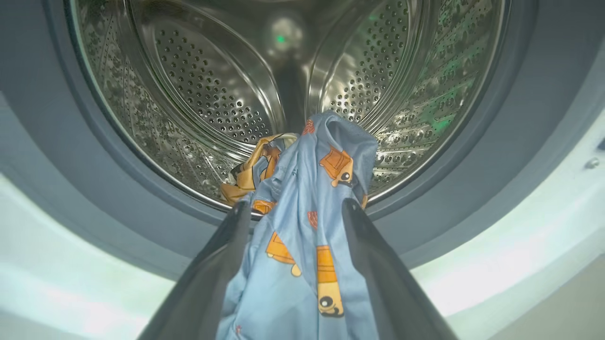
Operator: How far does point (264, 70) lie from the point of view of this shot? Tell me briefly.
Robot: Point (264, 70) sits about 43.7 centimeters away.
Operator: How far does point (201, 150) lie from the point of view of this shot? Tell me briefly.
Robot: Point (201, 150) sits about 46.4 centimeters away.
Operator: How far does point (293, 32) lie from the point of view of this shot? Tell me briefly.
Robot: Point (293, 32) sits about 39.7 centimeters away.
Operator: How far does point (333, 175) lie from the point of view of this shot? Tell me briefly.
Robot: Point (333, 175) sits about 20.8 centimeters away.
